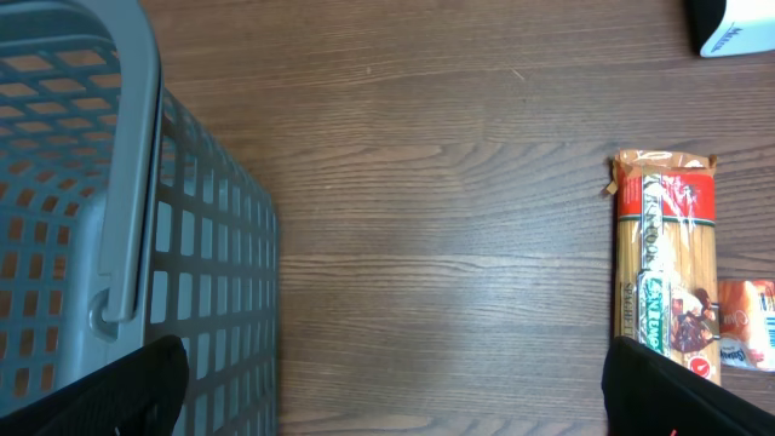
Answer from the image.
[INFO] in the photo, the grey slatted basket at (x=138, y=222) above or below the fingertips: above
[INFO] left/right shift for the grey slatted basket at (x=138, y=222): 0.100 meters left
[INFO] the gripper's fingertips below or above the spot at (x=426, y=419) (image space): above
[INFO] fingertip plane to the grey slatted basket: 0.070 meters
